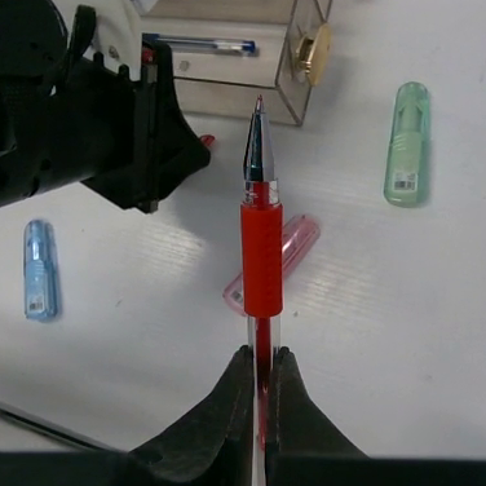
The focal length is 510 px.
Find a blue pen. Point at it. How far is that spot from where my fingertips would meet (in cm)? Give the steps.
Where the fingertips would meet: at (265, 362), depth: about 14.9 cm
Blue pen: at (39, 242), depth: about 42.0 cm
Ahead = object depth - fingertip depth = 42.0 - 14.9 = 27.1 cm
Right of the fingertips: about -19.9 cm
Down from the fingertips: about -6.5 cm
Distance = sqrt(ahead^2 + right^2 + down^2) = sqrt(27.1^2 + (-19.9)^2 + (-6.5)^2) = 34.2 cm
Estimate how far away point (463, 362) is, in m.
0.328
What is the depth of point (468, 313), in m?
0.330
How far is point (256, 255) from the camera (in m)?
0.126
